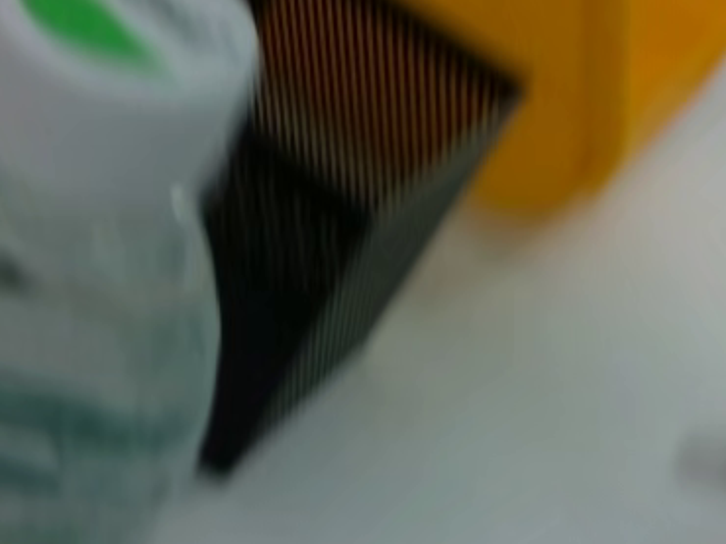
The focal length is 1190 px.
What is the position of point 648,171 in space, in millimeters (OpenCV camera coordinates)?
(129, -45, 554)

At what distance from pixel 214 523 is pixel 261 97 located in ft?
0.379

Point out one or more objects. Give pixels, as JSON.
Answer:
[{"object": "bottle", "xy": [16, 438]}, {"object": "pen holder", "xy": [330, 185]}]

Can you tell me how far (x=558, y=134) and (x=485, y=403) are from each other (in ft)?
0.299

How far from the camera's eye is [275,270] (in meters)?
0.270

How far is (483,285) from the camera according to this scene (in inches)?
17.40

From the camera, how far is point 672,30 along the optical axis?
514 millimetres

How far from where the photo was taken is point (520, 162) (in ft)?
1.352

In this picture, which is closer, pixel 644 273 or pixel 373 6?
pixel 373 6

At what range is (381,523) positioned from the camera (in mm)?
340

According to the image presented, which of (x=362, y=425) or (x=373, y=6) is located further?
(x=362, y=425)

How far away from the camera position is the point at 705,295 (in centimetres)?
49.6

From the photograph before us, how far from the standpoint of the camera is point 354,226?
258 mm

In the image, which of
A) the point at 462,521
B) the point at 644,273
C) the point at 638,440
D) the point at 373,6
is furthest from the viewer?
the point at 644,273

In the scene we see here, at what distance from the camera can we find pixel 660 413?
42.7 cm

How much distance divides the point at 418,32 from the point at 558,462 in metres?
0.153

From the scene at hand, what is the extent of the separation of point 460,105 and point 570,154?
0.327 feet

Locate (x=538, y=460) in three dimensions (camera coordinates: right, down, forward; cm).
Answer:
(5.6, 6.0, 38.4)
